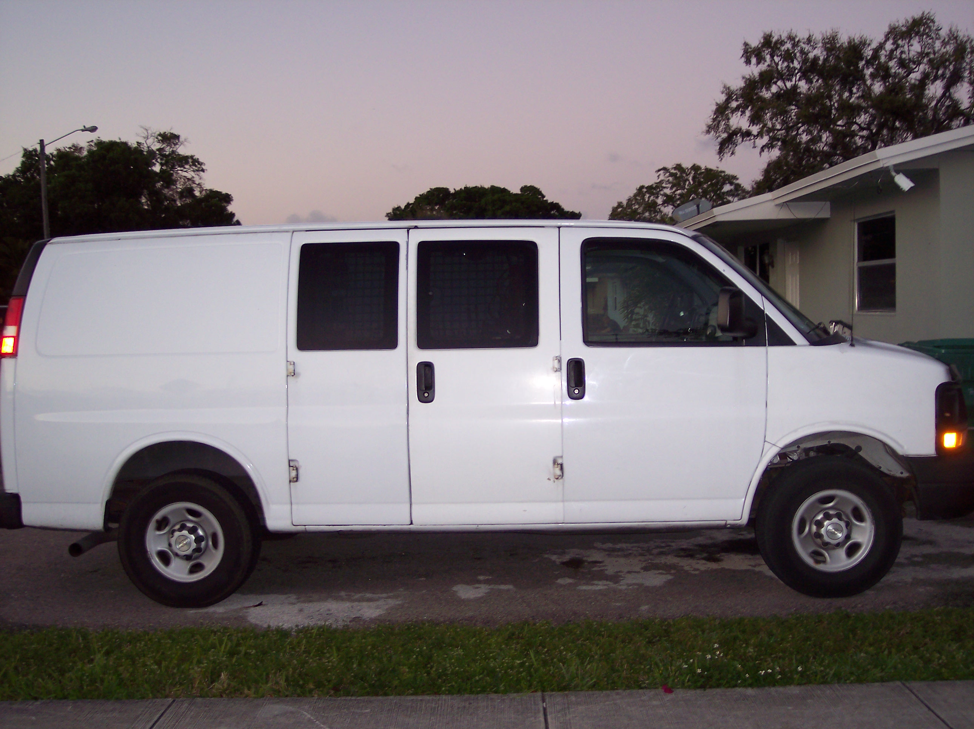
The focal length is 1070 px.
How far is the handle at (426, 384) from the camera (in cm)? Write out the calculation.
Opposite edges: (425, 361), (425, 403)
Real size ~ 21.8 cm
Size in pixels = 403 - 361 = 42 px
Depth = focal length * real size / size in pixels = 1070 * 21.8 / 42 = 555.4 cm
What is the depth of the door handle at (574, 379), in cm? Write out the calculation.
Opposite edges: (576, 358), (575, 399)
Real size ~ 21.6 cm
Size in pixels = sqrt((576 - 575)**2 + (399 - 358)**2) = 41 px
Depth = focal length * real size / size in pixels = 1070 * 21.6 / 41 = 563.7 cm
